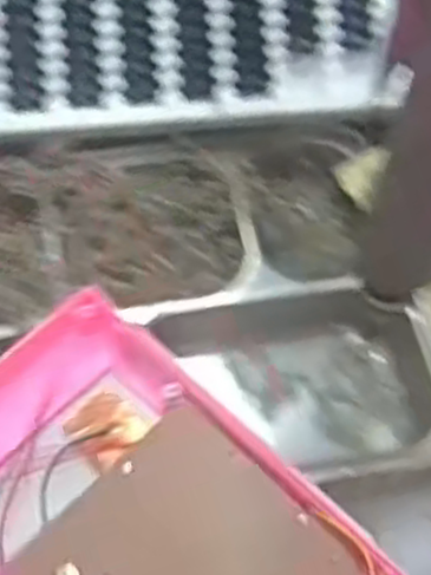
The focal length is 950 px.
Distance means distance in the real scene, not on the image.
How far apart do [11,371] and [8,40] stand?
29.7cm

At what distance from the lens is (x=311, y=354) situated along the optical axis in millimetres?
533

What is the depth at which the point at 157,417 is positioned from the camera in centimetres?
29.9

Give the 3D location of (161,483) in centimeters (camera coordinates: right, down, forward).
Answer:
(-1.6, 5.9, 28.8)

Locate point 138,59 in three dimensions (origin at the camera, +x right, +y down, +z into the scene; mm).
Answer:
(-45, -133, 546)

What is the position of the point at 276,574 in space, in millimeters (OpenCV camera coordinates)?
(18, 84, 283)

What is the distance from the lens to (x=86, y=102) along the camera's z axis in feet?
1.771

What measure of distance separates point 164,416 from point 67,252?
250mm

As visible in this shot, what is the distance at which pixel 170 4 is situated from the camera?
0.553 m

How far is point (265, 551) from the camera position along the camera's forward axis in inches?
11.25

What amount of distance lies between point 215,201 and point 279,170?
0.056 metres

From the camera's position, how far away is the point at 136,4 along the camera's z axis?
0.549 meters

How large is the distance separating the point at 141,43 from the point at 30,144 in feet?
0.291

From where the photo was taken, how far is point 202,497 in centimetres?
28.9

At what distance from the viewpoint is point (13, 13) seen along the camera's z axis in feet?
1.768

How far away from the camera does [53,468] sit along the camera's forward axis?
0.967ft
